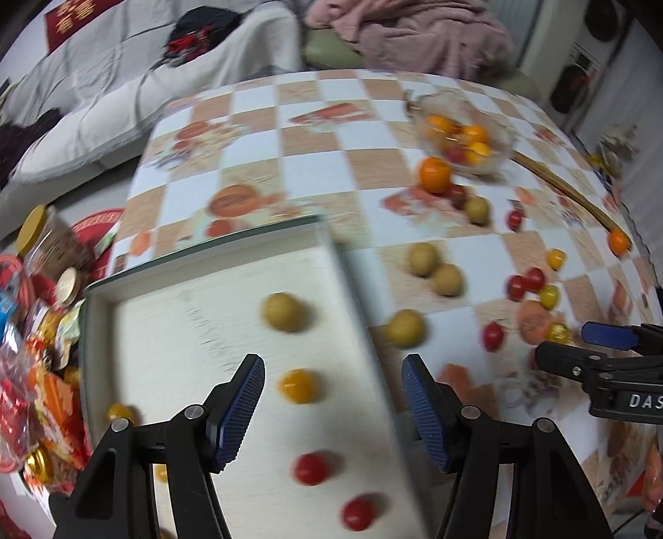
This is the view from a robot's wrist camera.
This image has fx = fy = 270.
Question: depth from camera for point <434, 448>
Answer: about 6.6cm

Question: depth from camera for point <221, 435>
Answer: about 6.4cm

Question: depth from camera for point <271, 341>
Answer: about 17.5cm

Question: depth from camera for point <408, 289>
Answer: about 19.9cm

